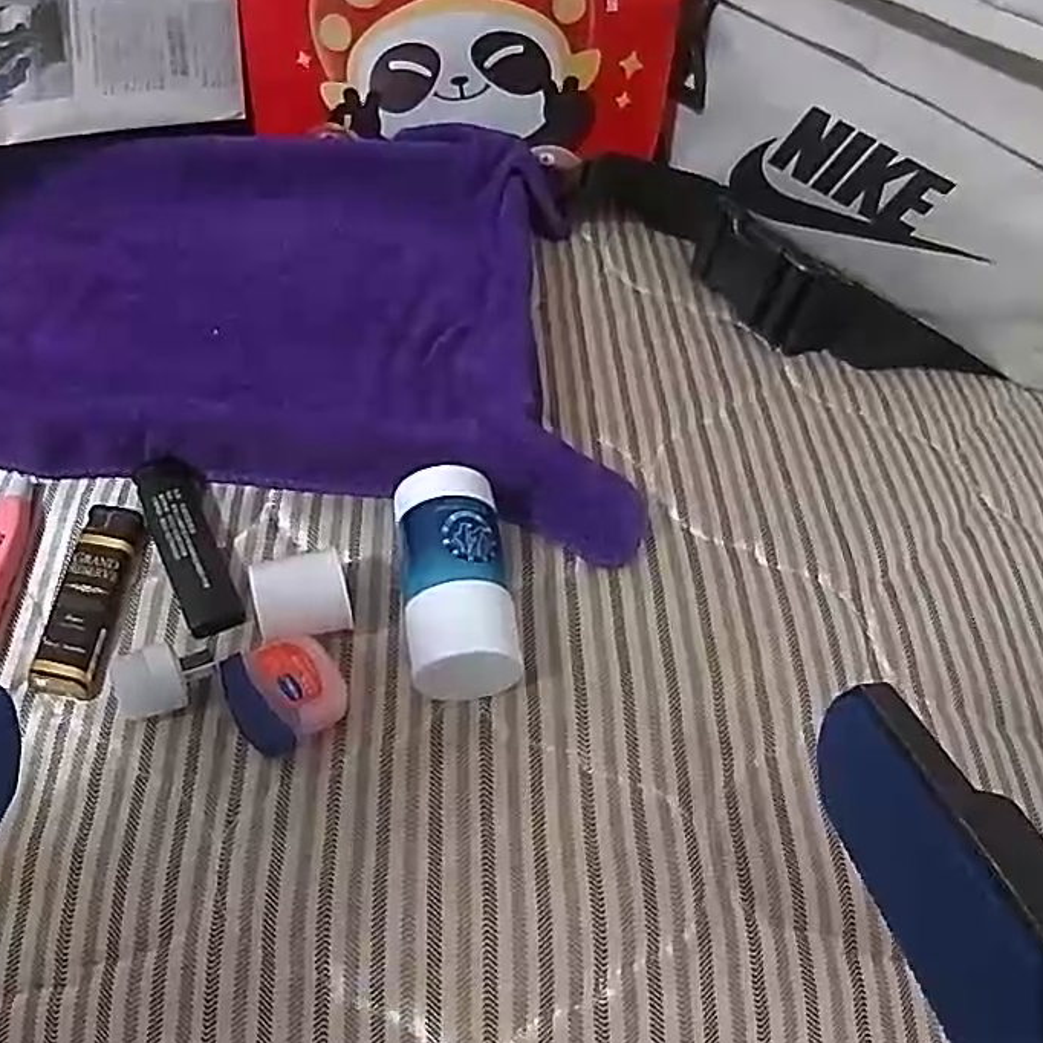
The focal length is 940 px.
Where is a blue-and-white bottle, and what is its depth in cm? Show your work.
Location: (454, 577)
Opposite edges: (432, 467), (473, 701)
Size in the image = sqrt((473 - 432)^2 + (701 - 467)^2) = 238 px
Real size ≈ 8.1 cm
Distance from the camera = focal length * real size / size in the image = 940 * 8.1 / 238 = 32.0 cm
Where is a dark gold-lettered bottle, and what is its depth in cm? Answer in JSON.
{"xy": [86, 598], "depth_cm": 32.0}
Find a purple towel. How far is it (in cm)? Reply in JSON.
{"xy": [185, 324], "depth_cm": 43.2}
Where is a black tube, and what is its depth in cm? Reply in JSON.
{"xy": [188, 545], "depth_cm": 33.5}
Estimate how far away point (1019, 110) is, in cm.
33.8
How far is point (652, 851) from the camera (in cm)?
26.2
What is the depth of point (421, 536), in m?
0.312
